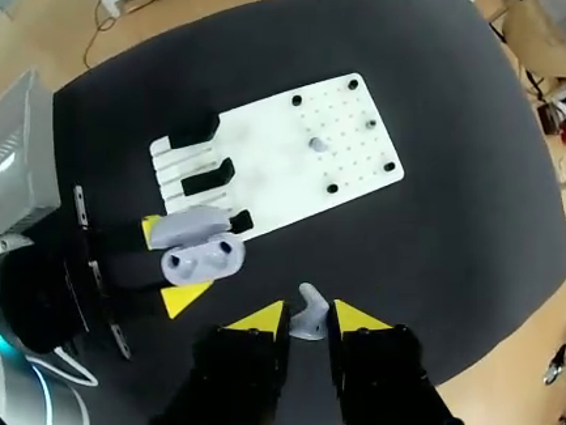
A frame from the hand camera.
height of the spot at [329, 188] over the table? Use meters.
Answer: It's 0.016m up.
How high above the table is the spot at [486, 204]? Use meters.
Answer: Its height is 0.000m.
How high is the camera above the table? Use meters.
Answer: It's 0.332m up.
